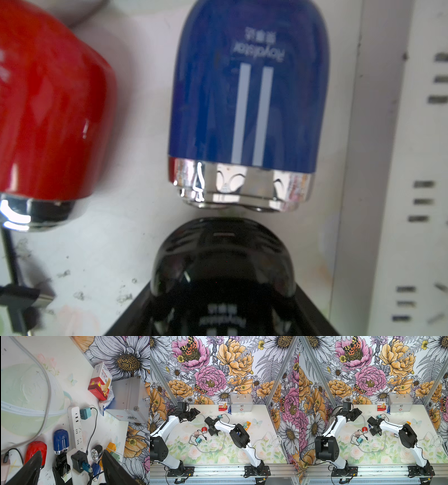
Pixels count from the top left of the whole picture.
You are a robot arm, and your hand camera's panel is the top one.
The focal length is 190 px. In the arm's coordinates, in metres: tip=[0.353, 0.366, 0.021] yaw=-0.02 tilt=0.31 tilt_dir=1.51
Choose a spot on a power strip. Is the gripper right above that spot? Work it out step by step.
Power strip: at (437, 175)
Where the gripper would land: (222, 277)
Error right in the picture ≈ 0.079 m
Error up in the picture ≈ 0.055 m
Picture right, in the arm's axes = (cos(yaw), sin(yaw)) = (cos(-0.02), sin(-0.02)) = (1.000, -0.020)
Picture up, in the arm's axes = (-sin(yaw), cos(yaw)) = (0.020, 1.000)
Move = error right · picture right + error up · picture up = 0.079 · (1.000, -0.020) + 0.055 · (0.020, 1.000) = (0.080, 0.053) m
Target = tip + move = (0.353, 0.366) + (0.080, 0.053) = (0.433, 0.419) m
Length of the move = √(0.080² + 0.053²) = 0.096 m
Lined up (within 0.02 m)? 0.096 ≥ 0.02, so no
